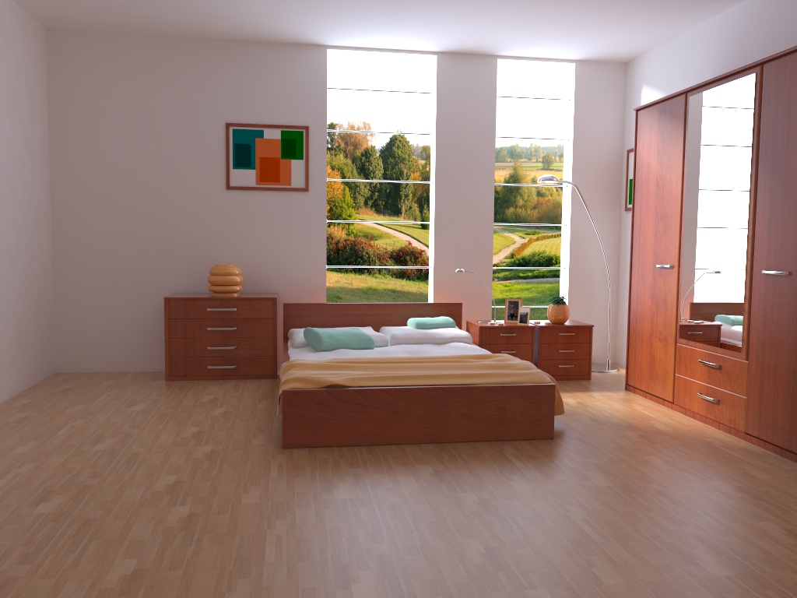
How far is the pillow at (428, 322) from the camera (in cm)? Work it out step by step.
Edges: (406, 324), (455, 322)
Actual size ≈ 37.0 cm
Apparent size = sqrt((455 - 406)^2 + (324 - 322)^2) = 49 px
Focal length ≈ 690 px
Distance from the camera = focal length * actual size / apparent size = 690 * 37.0 / 49 = 521.0 cm
